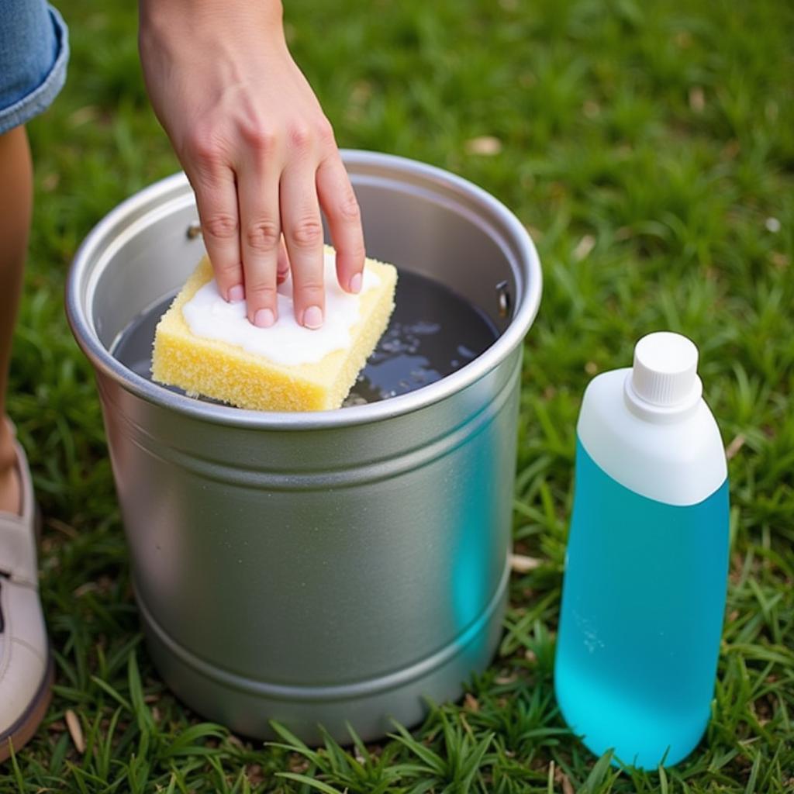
**Please tell me how long the plastic bottle is. [metres] Return JSON.**
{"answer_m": 0.243}

**Planning a pinch grasp on the white bottle cap: how wide is it in metres? Return JSON.**
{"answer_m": 0.035}

**width of the plastic bottle in metres? Return JSON.**
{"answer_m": 0.089}

**Before I do anything, I need to know how wide the yellow sponge is. [metres] Return JSON.**
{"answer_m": 0.089}

**how wide the galvanized metal bucket is in metres? Return JSON.**
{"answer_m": 0.225}

**How far would I have to move to get from the galvanized metal bucket at pixel 317,492 to the yellow sponge at pixel 261,370 in a straight line in metres? Return JSON.**
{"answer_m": 0.071}

